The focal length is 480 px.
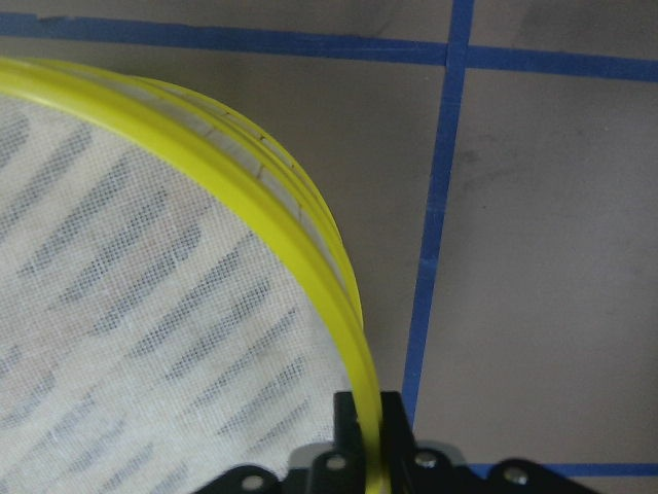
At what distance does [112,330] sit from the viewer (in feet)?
0.508

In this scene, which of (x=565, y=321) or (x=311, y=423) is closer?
(x=311, y=423)

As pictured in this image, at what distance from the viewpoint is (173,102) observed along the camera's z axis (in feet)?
0.392

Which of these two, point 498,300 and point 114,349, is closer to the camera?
point 114,349

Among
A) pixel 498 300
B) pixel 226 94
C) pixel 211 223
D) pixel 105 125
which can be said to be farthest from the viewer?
pixel 498 300

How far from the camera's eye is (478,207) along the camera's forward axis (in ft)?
0.808

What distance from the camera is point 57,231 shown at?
0.143 m

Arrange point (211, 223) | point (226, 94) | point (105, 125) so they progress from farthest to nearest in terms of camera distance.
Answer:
point (226, 94) > point (211, 223) > point (105, 125)

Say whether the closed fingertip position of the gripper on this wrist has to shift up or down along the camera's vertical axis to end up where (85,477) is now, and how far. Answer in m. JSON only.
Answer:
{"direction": "down", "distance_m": 0.026}

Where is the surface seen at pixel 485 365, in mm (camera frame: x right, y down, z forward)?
(88, 71, 276)

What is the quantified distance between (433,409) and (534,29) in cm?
21.1

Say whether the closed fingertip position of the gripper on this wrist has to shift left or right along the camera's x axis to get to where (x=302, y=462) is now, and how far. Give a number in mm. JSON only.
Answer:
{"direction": "left", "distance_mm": 22}

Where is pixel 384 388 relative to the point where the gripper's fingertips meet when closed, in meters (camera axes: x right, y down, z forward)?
(0.018, 0.024, 0.117)

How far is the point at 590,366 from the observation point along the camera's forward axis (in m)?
0.281

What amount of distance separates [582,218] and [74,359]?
243 millimetres

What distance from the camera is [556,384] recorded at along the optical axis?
28.4 centimetres

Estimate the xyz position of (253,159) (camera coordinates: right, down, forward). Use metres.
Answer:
(-0.022, -0.022, 0.125)

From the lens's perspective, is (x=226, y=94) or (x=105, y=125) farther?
(x=226, y=94)

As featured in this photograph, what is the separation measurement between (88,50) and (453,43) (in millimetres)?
166

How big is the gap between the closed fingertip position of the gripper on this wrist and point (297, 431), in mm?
26

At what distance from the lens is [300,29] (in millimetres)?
215

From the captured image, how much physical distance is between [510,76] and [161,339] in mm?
193

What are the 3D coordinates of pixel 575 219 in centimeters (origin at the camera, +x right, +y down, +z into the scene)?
(12.7, -1.3, 25.2)

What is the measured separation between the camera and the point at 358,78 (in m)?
0.223

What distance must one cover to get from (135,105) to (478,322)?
0.219 m

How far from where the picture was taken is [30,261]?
0.146 metres
